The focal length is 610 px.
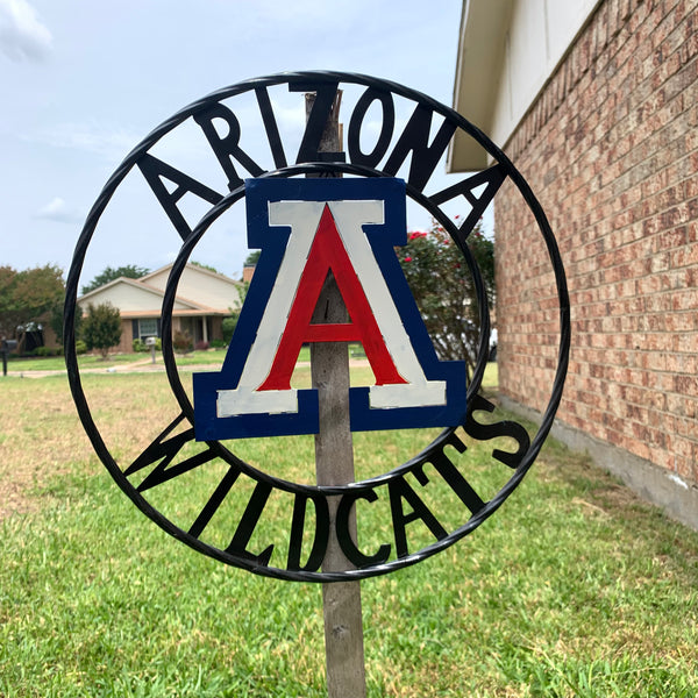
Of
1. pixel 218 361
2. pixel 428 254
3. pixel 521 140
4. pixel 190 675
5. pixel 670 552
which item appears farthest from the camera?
pixel 218 361

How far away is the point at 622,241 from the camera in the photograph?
12.9ft

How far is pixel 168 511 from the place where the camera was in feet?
12.7

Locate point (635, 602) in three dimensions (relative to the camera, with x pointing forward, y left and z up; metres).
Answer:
(2.48, -1.17, -1.03)

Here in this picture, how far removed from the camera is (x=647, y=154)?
3518 millimetres

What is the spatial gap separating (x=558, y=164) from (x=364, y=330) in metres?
4.36

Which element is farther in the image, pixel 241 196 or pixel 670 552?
pixel 670 552

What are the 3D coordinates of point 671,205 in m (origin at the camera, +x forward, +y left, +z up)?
(3.25, -1.72, 0.77)

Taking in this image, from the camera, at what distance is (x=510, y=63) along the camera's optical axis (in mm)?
6602

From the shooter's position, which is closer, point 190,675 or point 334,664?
point 334,664

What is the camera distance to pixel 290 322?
143 cm

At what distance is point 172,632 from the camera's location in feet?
7.93

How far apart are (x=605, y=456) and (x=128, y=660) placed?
348 centimetres

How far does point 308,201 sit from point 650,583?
2310 mm

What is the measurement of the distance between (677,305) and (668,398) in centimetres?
54

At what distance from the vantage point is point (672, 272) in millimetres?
3275

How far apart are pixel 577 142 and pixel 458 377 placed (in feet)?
12.8

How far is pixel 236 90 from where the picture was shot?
1.45 metres

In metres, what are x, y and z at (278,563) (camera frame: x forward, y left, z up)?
(3.05, 0.35, -1.08)

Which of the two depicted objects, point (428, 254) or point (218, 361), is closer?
point (428, 254)

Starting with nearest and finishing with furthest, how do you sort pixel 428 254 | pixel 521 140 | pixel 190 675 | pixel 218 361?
pixel 190 675 < pixel 521 140 < pixel 428 254 < pixel 218 361

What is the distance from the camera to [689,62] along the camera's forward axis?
2.99m

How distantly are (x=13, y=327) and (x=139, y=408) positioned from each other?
29.5 metres
